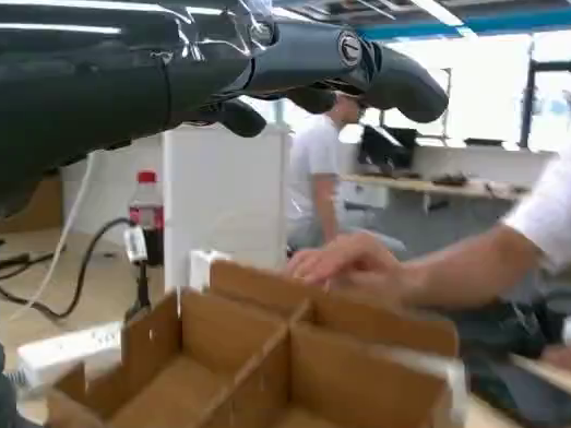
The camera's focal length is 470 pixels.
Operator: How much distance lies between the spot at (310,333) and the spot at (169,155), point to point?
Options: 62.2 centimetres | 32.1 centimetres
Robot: 32.1 centimetres
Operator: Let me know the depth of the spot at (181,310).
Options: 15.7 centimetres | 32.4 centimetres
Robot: 32.4 centimetres
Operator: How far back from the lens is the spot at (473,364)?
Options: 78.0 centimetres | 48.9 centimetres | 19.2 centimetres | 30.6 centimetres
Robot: 48.9 centimetres
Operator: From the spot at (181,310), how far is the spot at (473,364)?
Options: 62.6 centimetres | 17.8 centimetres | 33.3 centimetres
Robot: 33.3 centimetres
